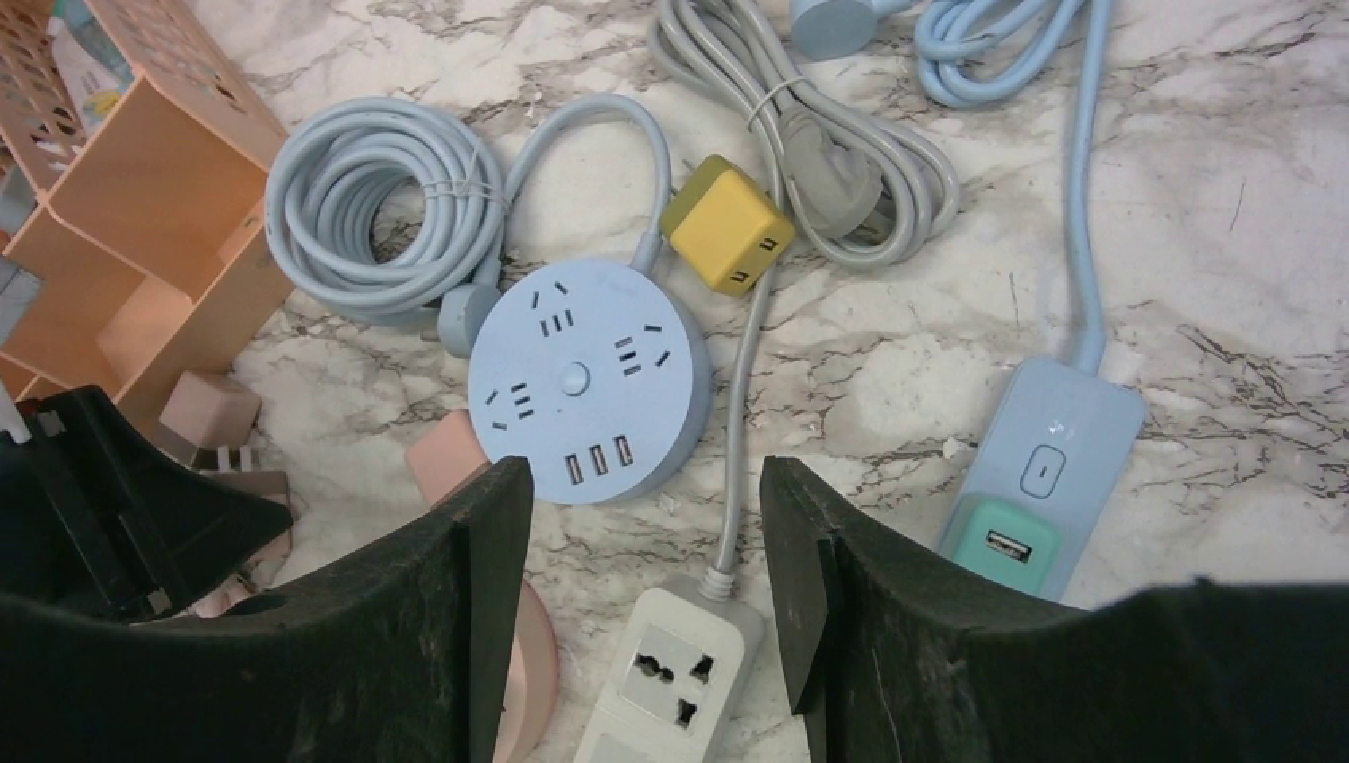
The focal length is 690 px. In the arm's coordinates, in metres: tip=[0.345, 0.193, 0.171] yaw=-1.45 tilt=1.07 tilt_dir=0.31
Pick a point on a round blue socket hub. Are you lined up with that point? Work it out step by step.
Round blue socket hub: at (592, 366)
Spot straight below the gripper: (778, 484)
Offset right in the image ≈ -0.072 m
Offset up in the image ≈ 0.051 m
Image right, in the arm's axes = (cos(yaw), sin(yaw)) = (cos(-1.45), sin(-1.45)) = (0.121, -0.993)
Image up, in the arm's axes = (-sin(yaw), cos(yaw)) = (0.993, 0.121)
Move = offset right * image right + offset up * image up = -0.072 * (0.121, -0.993) + 0.051 * (0.993, 0.121) = (0.042, 0.078) m
Target = tip + move = (0.345, 0.193) + (0.042, 0.078) = (0.387, 0.271) m
Length of the move = sqrt(0.042^2 + 0.078^2) = 0.089 m
Lined up (within 0.02 m)? 0.089 >= 0.02, so no
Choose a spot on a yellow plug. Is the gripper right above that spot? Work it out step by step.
Yellow plug: at (727, 229)
Spot straight below the gripper: (778, 484)
Offset right in the image ≈ -0.010 m
Offset up in the image ≈ 0.102 m
Image right, in the arm's axes = (cos(yaw), sin(yaw)) = (cos(-1.45), sin(-1.45)) = (0.121, -0.993)
Image up, in the arm's axes = (-sin(yaw), cos(yaw)) = (0.993, 0.121)
Move = offset right * image right + offset up * image up = -0.010 * (0.121, -0.993) + 0.102 * (0.993, 0.121) = (0.100, 0.022) m
Target = tip + move = (0.345, 0.193) + (0.100, 0.022) = (0.445, 0.215) m
Length of the move = sqrt(0.100^2 + 0.022^2) = 0.102 m
Lined up (within 0.02 m)? 0.102 >= 0.02, so no
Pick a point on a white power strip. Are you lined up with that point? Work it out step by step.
White power strip: at (691, 636)
Spot straight below the gripper: (778, 484)
Offset right in the image ≈ -0.031 m
Offset up in the image ≈ -0.059 m
Image right, in the arm's axes = (cos(yaw), sin(yaw)) = (cos(-1.45), sin(-1.45)) = (0.121, -0.993)
Image up, in the arm's axes = (-sin(yaw), cos(yaw)) = (0.993, 0.121)
Move = offset right * image right + offset up * image up = -0.031 * (0.121, -0.993) + (-0.059) * (0.993, 0.121) = (-0.062, 0.024) m
Target = tip + move = (0.345, 0.193) + (-0.062, 0.024) = (0.283, 0.217) m
Length of the move = sqrt((-0.062)^2 + 0.024^2) = 0.066 m
Lined up (within 0.02 m)? 0.066 >= 0.02, so no
